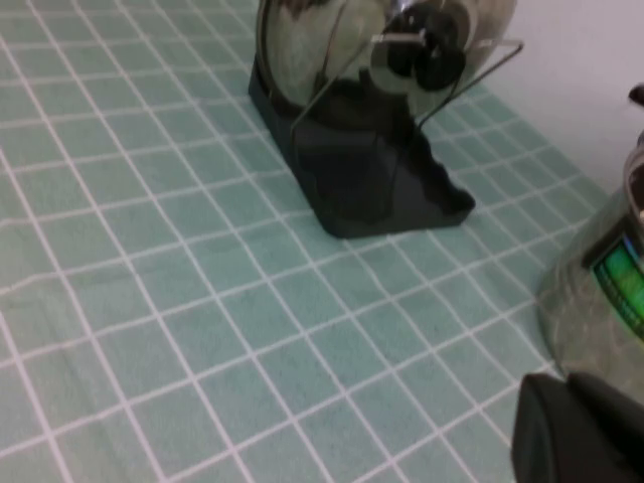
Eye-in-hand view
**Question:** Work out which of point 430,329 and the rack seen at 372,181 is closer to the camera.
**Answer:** point 430,329

